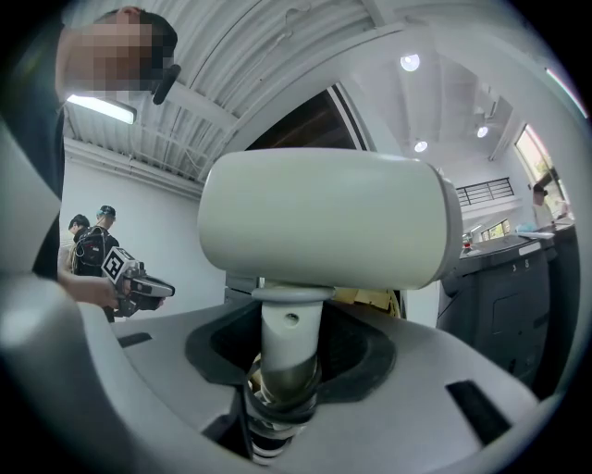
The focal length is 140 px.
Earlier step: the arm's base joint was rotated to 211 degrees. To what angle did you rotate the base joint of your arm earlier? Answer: I rotated the base joint to 211 degrees.
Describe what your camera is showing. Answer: A fisheye view of an indoor space shows a large pale cylinder on a short neck in front of the camera, a person on the left holding a device with a black-and-white square marker, and other people in the background.
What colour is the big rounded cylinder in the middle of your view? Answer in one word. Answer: White
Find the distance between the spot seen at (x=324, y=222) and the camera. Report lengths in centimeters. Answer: 6 centimetres
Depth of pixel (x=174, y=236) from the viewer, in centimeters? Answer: 187 centimetres
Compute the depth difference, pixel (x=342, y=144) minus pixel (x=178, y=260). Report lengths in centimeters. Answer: -62 centimetres
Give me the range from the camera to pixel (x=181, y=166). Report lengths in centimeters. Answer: 192 centimetres
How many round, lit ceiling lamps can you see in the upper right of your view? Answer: There are three round, lit ceiling lamps.
